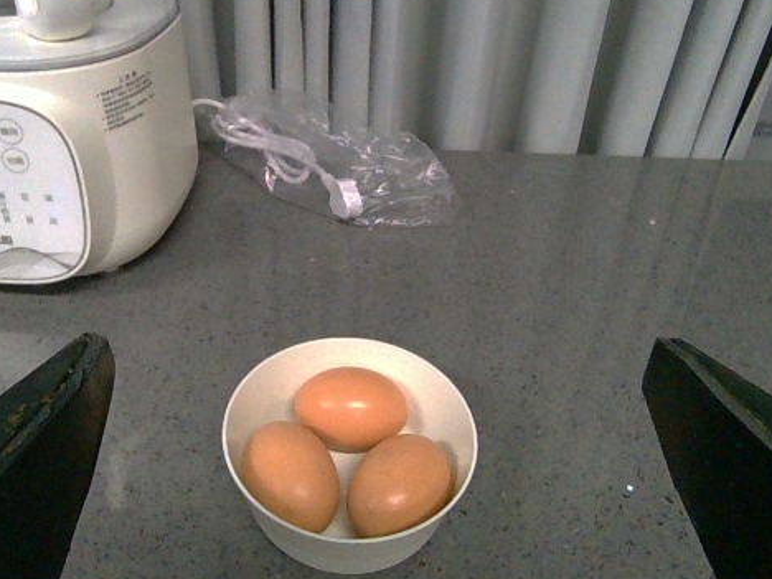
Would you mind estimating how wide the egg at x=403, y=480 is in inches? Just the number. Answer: 1.9
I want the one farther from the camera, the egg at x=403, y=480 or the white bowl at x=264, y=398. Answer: white bowl
